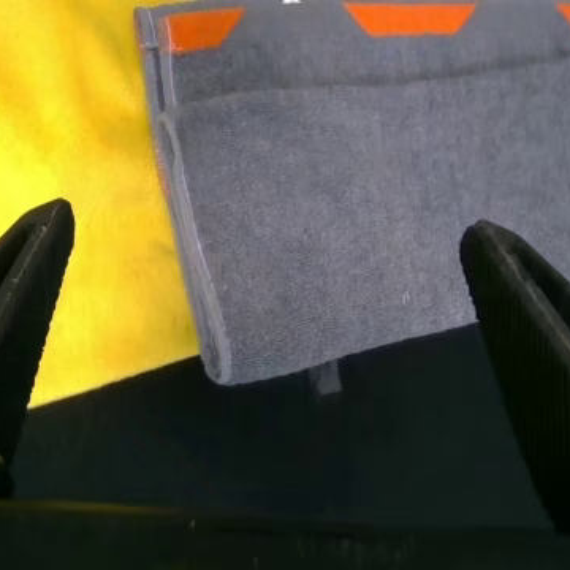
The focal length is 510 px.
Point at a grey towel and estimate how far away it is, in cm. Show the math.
Pixel: (336, 179)
Edges: (400, 84), (450, 327)
Span in pixels = sqrt((450 - 400)^2 + (327 - 84)^2) = 248 px
Physical span ≈ 14.4 cm
Distance from the camera = focal length * physical span / span in pixels = 510 * 14.4 / 248 = 29.6 cm
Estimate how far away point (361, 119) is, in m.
0.281
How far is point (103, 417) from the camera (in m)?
0.264
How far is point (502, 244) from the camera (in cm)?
11.0
